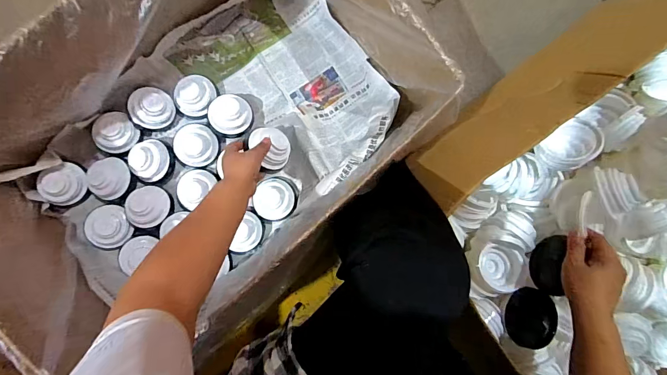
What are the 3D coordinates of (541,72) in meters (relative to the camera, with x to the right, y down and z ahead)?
(0.390, -0.215, 0.655)

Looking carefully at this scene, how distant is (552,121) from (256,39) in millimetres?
551

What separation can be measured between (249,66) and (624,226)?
710 millimetres

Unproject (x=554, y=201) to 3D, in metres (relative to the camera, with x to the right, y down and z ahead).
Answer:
(0.348, 0.023, 0.551)

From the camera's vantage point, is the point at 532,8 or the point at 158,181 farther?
the point at 532,8

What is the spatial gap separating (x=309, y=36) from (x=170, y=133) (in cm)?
34.4

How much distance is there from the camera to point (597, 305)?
430 millimetres

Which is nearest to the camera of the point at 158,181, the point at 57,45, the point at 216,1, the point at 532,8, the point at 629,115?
the point at 57,45

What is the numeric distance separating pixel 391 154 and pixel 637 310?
0.47 m

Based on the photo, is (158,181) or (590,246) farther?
(158,181)

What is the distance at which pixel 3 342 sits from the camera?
1.367 feet

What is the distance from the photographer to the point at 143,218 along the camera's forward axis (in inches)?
25.55

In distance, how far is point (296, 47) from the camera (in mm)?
713

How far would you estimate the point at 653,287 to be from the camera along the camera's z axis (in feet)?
1.75

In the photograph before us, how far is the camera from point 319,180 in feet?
2.13

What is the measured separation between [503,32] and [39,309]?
42.62 inches

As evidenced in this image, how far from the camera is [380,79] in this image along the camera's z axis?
68.4 cm

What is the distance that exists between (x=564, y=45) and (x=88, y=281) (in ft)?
3.23

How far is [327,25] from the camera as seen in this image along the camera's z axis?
71.1cm

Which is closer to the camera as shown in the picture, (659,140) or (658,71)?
(659,140)

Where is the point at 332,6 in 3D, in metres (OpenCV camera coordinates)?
(-0.002, -0.347, 0.669)

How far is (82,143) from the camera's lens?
68.2 centimetres

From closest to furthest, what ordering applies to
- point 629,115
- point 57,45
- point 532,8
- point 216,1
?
1. point 57,45
2. point 629,115
3. point 216,1
4. point 532,8
